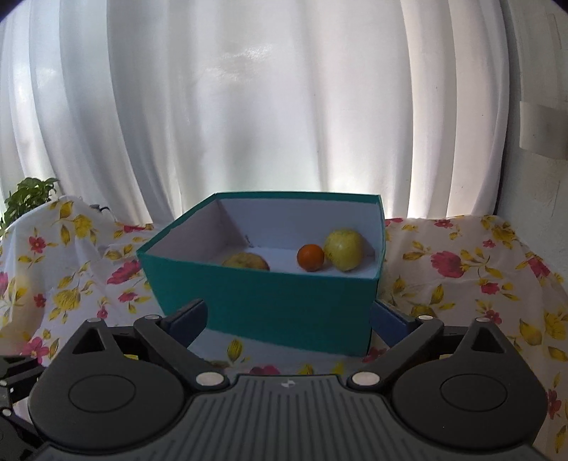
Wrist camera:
The camera sees the spot at pixel (x=450, y=114) at a depth of 39.0 cm.
The camera sees the spot at pixel (x=185, y=135) at a depth of 47.6 cm.
The camera sees the spot at pixel (x=136, y=91) at a depth of 42.4 cm.
The camera sees the spot at pixel (x=97, y=305) at a depth of 35.9 cm.
